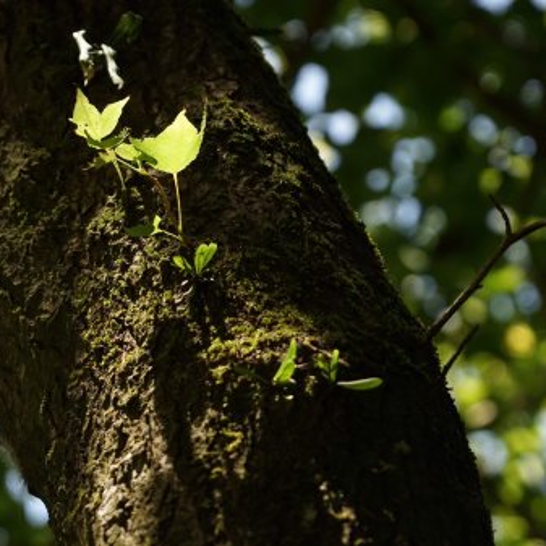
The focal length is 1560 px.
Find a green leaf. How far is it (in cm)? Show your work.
Position in the image: (174, 145)
Endpoints: (153, 157), (206, 119)
Apparent span = sqrt((206 - 153)^2 + (157 - 119)^2) = 65 px
Real span ≈ 3.9 cm
Distance from the camera = focal length * real span / apparent span = 1560 * 3.9 / 65 = 93.6 cm
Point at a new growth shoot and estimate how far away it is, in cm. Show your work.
Position in the image: (146, 164)
Endpoints: (80, 89), (211, 258)
Apparent span = sqrt((211 - 80)^2 + (258 - 89)^2) = 214 px
Real span ≈ 12.9 cm
Distance from the camera = focal length * real span / apparent span = 1560 * 12.9 / 214 = 94.0 cm
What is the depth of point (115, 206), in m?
1.018
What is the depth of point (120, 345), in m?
0.959
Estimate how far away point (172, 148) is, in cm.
92.9
